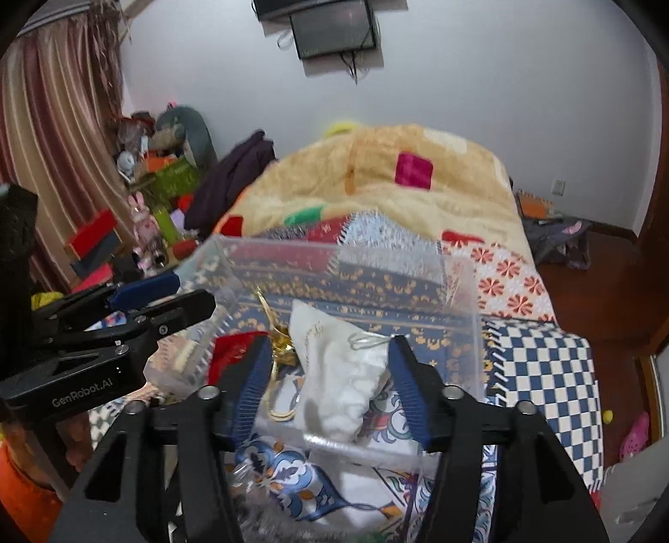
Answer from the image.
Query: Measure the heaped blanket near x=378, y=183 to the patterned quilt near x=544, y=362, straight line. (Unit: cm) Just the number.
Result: 49.0
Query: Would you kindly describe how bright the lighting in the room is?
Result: Moderate, soft indoor lighting.
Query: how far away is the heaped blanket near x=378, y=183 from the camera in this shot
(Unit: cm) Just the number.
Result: 56.8
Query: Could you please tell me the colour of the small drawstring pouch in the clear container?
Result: The drawstring pouch is white.
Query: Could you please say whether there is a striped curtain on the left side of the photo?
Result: Yes, there is.
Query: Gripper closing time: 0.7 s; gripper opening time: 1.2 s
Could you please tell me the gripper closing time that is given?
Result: The gripper closing time given is 0.7 s.
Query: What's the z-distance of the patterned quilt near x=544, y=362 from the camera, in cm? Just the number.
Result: 18.3
